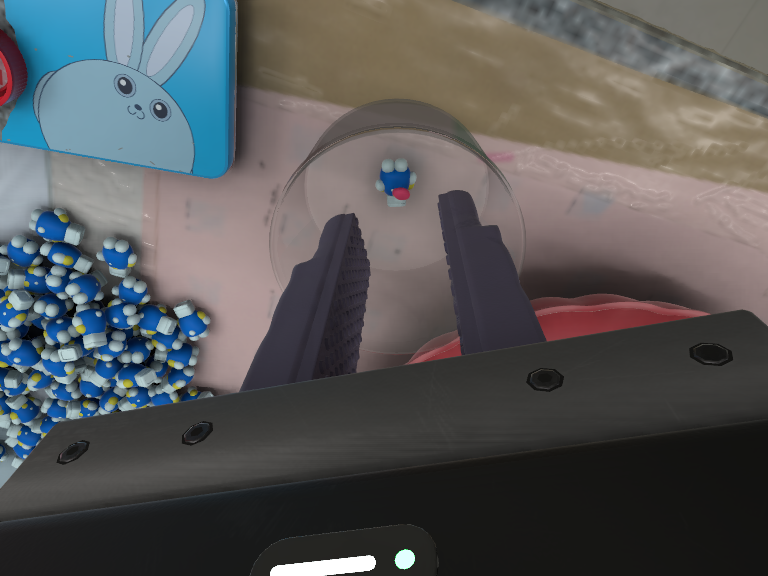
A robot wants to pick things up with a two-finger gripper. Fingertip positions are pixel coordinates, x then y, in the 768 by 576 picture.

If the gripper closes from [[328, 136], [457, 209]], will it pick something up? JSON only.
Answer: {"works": true}

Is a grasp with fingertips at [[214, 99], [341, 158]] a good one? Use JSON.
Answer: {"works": false, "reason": "misses"}

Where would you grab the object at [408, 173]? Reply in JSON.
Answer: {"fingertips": [[352, 157], [434, 191]]}

